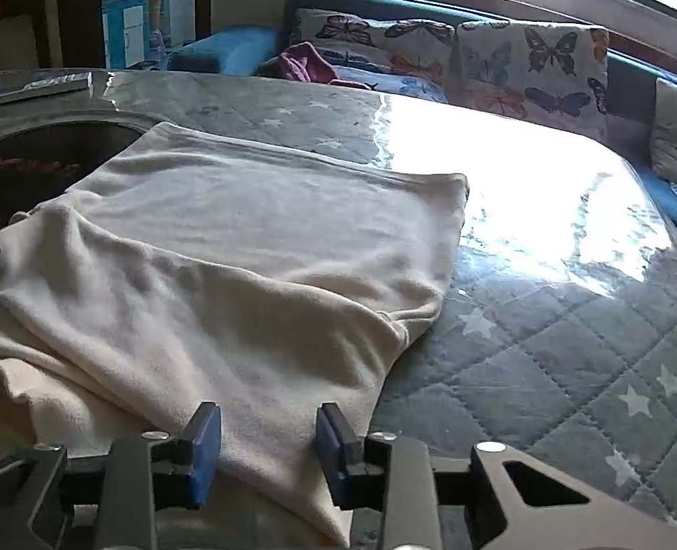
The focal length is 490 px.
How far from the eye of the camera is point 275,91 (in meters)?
0.59

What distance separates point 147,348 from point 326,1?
6.369 feet

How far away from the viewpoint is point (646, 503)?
0.556 ft

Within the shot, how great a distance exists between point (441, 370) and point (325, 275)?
3.14 inches

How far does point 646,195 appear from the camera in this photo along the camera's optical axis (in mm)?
464

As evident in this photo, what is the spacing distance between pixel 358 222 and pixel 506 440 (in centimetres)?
17.2

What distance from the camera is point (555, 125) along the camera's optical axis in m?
1.67

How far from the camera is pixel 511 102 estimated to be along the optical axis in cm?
167.8

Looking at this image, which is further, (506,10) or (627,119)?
(506,10)

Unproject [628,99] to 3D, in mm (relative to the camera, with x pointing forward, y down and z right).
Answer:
(1682, -723, 1220)

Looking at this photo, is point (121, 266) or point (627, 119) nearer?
point (121, 266)

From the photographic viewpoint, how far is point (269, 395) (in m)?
0.18

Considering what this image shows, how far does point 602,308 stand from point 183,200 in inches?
11.42

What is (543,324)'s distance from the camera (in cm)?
26.5

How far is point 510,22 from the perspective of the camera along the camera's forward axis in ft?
5.26

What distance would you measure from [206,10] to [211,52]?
84.3 cm

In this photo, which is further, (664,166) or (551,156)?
(664,166)

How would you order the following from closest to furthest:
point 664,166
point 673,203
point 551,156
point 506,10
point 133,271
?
1. point 133,271
2. point 551,156
3. point 673,203
4. point 664,166
5. point 506,10

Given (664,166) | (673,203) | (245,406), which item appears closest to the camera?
(245,406)

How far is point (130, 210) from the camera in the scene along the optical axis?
1.006 feet

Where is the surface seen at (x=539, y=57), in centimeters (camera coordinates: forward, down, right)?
(161.3, -81.2, 78.0)

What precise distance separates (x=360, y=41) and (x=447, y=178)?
154.5cm

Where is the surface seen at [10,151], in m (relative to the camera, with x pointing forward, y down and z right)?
(0.406, -0.131, -0.326)
